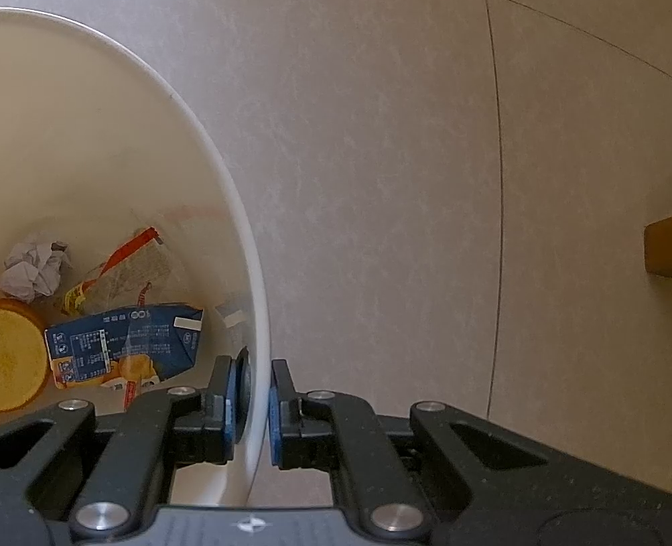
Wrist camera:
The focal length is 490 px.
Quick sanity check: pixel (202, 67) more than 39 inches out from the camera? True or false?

False.

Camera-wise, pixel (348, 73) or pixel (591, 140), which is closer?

pixel (348, 73)

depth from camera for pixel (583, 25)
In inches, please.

21.9

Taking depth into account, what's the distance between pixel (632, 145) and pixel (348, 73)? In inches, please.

15.8

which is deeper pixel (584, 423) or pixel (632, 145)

pixel (632, 145)

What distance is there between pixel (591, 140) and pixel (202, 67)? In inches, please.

18.0

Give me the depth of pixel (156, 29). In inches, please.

15.8

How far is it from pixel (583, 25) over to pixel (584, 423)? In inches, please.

20.7

